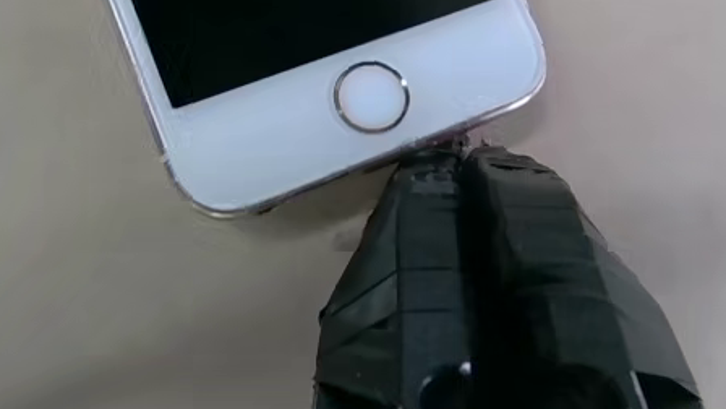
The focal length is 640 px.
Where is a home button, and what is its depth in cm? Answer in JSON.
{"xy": [373, 98], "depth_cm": 9.5}
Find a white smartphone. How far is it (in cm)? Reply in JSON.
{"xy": [323, 17], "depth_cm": 9.6}
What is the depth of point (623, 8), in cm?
11.3
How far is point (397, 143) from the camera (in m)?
0.09
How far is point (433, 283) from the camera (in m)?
0.06
